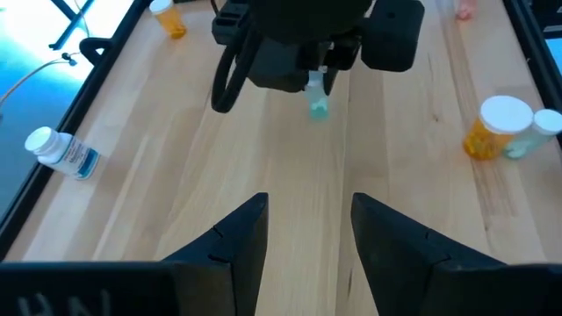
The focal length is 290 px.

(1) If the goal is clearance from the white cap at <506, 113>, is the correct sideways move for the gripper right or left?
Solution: Left
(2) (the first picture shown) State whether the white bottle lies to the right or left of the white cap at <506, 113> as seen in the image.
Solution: Left
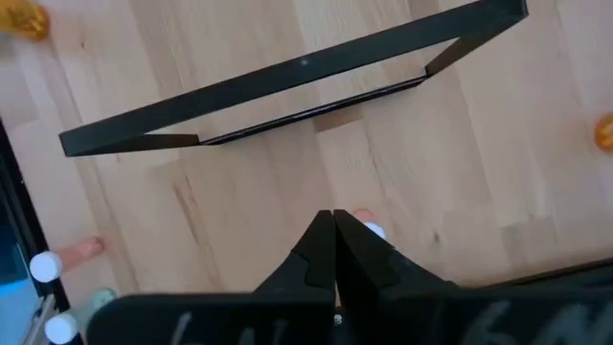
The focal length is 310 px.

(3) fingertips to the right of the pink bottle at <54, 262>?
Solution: Yes
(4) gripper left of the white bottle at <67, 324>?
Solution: No
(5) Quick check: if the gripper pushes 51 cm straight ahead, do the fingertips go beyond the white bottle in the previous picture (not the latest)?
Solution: Yes
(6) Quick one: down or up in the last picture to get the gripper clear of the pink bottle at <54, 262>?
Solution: Up
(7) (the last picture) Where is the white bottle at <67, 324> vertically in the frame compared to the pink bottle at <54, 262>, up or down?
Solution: Down
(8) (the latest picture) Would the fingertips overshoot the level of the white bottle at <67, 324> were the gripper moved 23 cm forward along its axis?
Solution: Yes
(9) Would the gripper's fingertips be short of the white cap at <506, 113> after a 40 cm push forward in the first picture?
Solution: No
